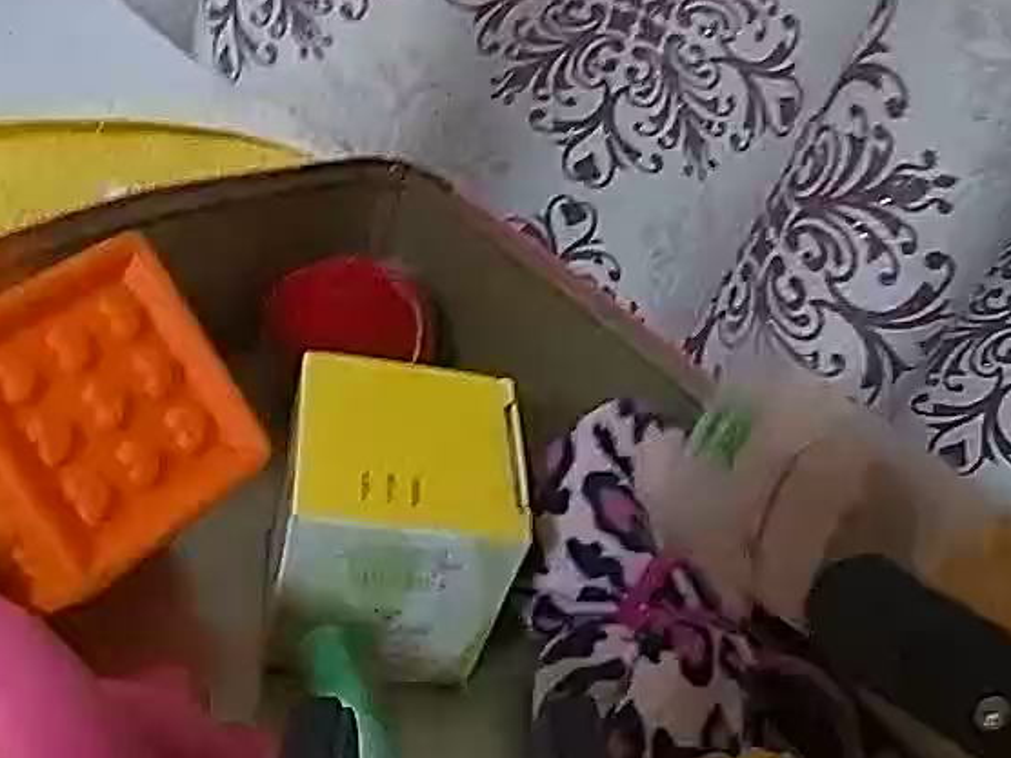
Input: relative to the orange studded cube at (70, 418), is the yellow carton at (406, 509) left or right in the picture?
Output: Right.
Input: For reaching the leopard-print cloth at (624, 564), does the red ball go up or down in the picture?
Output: Down.
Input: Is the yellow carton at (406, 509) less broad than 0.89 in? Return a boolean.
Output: False
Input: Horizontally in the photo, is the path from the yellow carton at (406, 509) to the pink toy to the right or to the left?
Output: Left.
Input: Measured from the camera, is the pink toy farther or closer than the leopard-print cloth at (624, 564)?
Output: Closer.
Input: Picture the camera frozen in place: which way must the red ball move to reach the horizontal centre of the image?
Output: Right.
